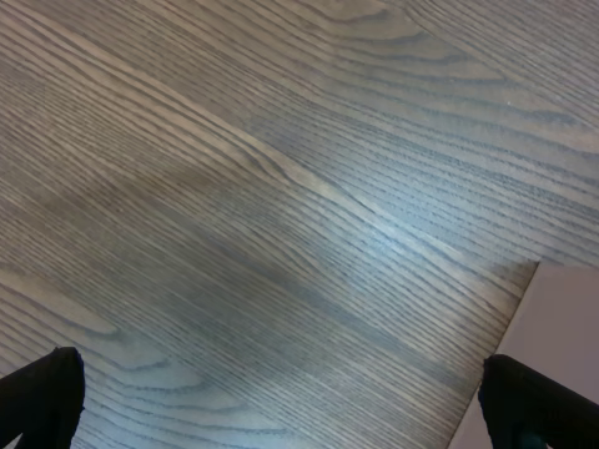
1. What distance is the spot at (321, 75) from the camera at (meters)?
around 0.279 meters
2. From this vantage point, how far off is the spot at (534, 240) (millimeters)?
around 281 millimeters
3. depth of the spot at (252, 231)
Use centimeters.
around 27.7 centimeters
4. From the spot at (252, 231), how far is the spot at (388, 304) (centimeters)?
around 10.5 centimeters
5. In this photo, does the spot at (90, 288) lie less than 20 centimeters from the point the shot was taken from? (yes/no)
no
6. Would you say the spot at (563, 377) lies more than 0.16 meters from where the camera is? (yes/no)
yes
